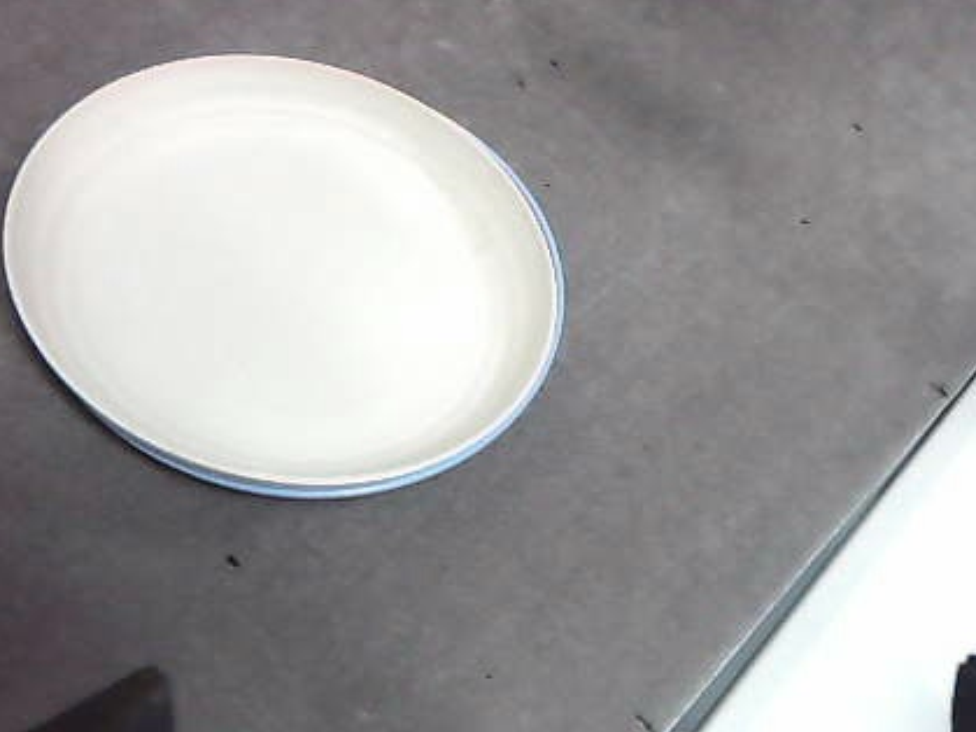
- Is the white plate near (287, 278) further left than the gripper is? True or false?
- true
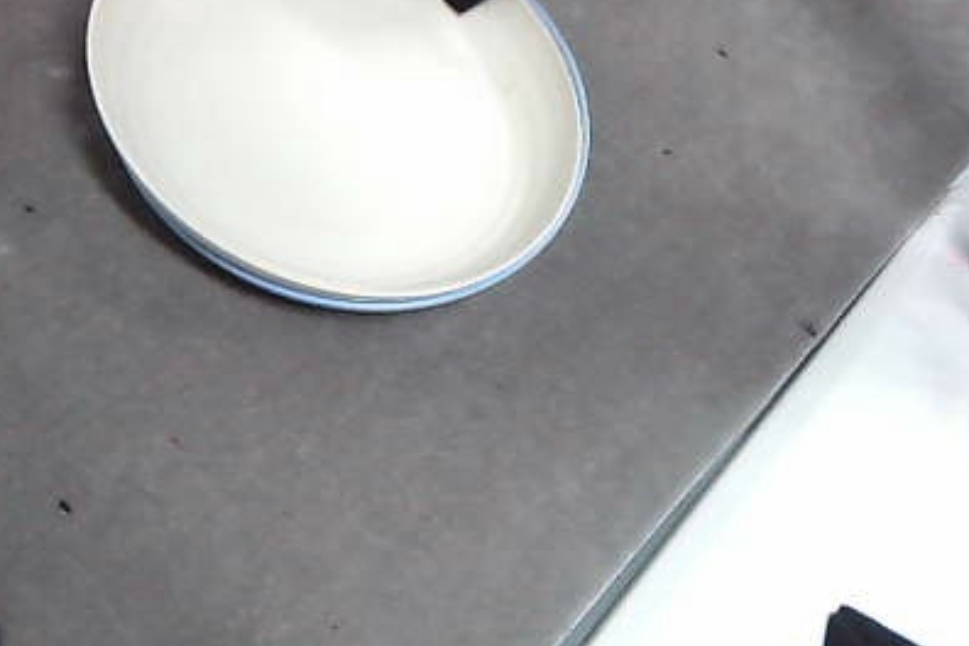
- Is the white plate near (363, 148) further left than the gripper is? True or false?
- true
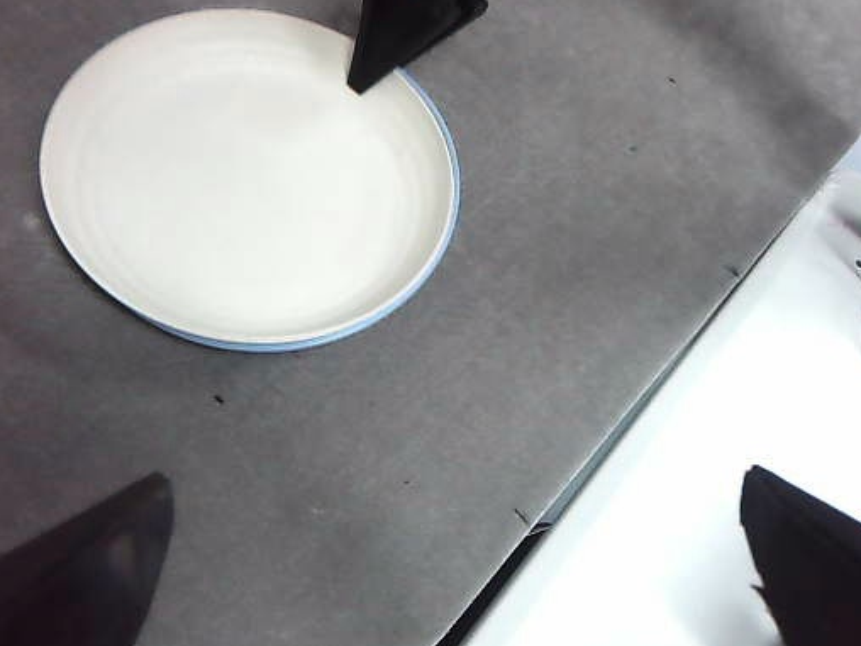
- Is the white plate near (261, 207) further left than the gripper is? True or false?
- true
